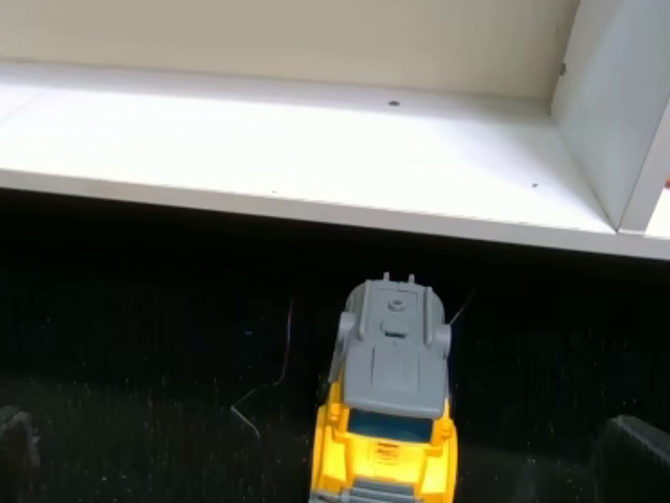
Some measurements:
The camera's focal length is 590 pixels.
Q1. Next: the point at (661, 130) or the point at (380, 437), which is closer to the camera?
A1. The point at (380, 437).

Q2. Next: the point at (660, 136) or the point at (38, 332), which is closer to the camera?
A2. The point at (660, 136).

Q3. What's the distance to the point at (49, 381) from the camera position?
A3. 29.7 cm.

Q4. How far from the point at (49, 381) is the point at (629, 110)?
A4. 32.5 cm.

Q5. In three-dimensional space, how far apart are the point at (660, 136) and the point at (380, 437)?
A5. 17.6 cm.

